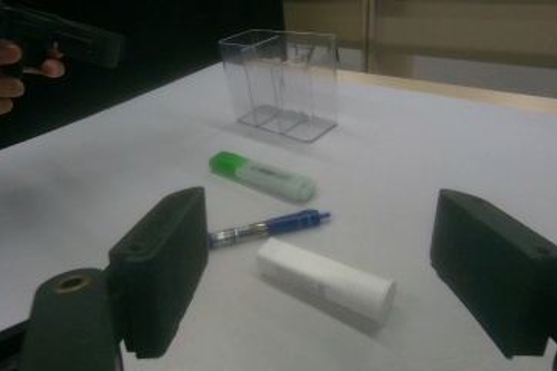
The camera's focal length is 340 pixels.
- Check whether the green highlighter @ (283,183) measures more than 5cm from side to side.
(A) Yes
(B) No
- B
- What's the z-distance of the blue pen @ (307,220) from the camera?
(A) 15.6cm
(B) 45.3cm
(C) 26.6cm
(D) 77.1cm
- C
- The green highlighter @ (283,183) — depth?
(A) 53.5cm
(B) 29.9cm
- B
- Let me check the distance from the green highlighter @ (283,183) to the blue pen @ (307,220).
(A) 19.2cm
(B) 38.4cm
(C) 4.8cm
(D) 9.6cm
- C
